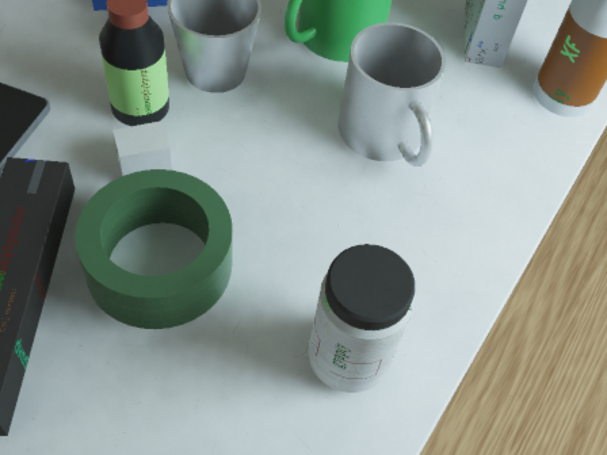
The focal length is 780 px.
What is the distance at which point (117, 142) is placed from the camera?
0.62 meters

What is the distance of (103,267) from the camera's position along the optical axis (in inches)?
21.45

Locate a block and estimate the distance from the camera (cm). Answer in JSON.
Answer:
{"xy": [142, 148], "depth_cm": 62.1}

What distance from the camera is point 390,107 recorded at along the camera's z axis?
62.1cm

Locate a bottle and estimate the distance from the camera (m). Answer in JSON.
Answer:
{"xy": [134, 60], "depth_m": 0.612}

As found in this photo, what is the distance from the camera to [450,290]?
61.2 centimetres

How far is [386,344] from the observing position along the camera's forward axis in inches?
19.47

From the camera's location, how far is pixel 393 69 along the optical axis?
0.69 metres

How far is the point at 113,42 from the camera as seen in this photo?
1.990 ft

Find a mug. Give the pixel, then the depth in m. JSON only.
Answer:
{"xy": [385, 109], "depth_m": 0.623}

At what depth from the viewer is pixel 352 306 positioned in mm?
470
